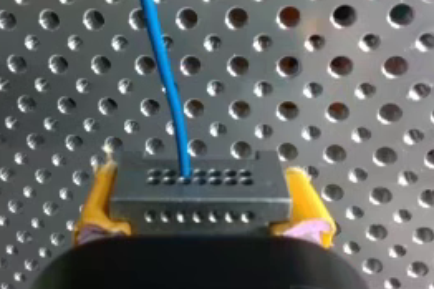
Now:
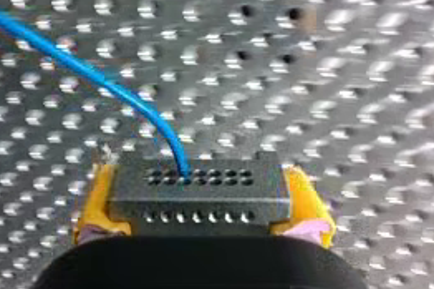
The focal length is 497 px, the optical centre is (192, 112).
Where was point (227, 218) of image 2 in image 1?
moved
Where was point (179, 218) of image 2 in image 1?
moved
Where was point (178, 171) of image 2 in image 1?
on the gripper
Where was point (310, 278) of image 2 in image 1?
on the gripper
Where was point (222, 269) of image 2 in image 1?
on the gripper
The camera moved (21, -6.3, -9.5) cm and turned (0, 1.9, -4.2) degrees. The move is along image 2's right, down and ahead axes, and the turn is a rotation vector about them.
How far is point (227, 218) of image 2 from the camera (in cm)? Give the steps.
Match in image 1: it moved, so can't triangulate
Estimated depth: about 11.3 cm
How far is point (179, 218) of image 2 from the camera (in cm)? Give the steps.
Match in image 1: it moved, so can't triangulate
Estimated depth: about 11.4 cm
